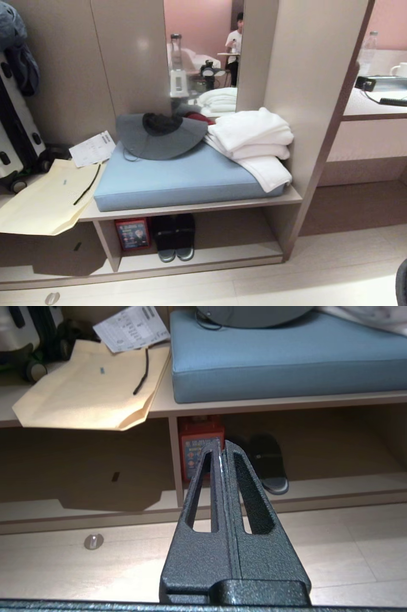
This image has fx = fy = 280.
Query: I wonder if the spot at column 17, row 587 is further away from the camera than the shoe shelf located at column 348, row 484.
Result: no
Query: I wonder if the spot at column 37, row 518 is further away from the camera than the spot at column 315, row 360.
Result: yes
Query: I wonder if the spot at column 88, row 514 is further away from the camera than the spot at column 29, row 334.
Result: yes
